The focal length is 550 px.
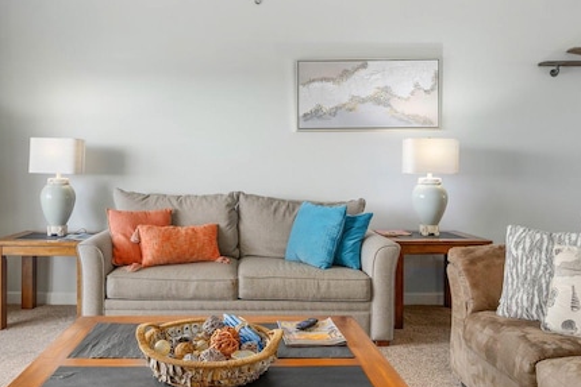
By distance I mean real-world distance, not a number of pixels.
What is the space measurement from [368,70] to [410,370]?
90.6 inches

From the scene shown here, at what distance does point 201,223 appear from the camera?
376 cm

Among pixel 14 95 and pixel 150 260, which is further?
pixel 14 95

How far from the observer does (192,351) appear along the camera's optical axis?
1.54 metres

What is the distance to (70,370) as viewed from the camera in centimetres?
159

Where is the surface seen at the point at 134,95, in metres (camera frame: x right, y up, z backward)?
(-1.20, 0.76, -4.16)

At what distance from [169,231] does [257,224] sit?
65cm

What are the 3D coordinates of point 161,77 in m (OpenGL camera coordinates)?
(-0.99, 0.89, -4.18)

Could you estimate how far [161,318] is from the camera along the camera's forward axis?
101 inches

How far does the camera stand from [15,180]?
4084 millimetres

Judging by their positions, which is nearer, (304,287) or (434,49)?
(304,287)

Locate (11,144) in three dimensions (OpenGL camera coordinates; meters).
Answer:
(-2.15, 0.38, -4.08)

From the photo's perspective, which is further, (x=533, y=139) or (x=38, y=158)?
(x=533, y=139)

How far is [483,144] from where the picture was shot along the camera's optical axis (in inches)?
173

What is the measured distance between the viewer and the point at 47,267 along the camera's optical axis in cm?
413

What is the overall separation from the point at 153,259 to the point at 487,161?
266 centimetres

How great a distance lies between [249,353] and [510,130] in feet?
11.5

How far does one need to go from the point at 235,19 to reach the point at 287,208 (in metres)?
1.53

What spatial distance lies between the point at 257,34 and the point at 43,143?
5.84ft

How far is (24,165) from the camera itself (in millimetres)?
4096

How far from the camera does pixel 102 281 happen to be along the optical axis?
3122mm
